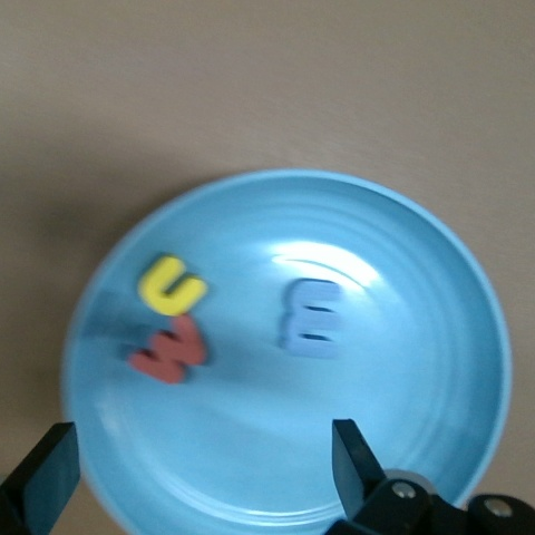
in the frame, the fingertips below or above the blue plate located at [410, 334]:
Below.
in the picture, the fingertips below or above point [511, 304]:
Below.
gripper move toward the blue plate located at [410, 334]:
96 millimetres to the right; 23 millimetres up; 45 millimetres forward.
